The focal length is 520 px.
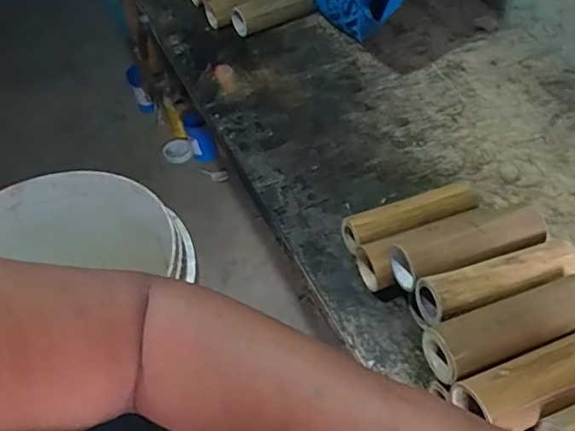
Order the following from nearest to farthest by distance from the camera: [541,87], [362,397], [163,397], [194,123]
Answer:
1. [362,397]
2. [163,397]
3. [541,87]
4. [194,123]

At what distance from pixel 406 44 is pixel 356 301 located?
61.4 centimetres

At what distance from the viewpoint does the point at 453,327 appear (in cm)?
49.6

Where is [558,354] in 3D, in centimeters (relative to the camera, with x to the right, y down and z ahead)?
(25.2, 12.9, 48.2)

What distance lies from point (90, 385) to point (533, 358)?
1.294 ft

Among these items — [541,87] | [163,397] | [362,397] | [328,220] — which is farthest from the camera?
[541,87]

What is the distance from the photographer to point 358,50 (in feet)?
3.33

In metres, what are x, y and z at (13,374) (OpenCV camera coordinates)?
(-0.131, 0.076, 0.254)

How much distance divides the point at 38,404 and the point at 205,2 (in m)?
0.97

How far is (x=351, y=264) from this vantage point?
687 mm

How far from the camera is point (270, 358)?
310 millimetres

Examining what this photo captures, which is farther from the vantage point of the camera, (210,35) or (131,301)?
(210,35)

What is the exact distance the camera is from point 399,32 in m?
1.06

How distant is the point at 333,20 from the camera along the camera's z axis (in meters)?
1.07

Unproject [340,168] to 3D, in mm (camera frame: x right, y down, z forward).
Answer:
(82, -74, 811)

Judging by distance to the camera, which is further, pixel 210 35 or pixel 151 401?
pixel 210 35

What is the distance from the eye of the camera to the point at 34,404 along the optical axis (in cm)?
26.7

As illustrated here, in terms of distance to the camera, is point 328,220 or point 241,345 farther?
point 328,220

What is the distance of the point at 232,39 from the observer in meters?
1.06

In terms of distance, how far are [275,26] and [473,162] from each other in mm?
521

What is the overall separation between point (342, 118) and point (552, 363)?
0.53 metres

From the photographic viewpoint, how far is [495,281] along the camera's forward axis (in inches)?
21.31

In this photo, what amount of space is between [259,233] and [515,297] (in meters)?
0.90
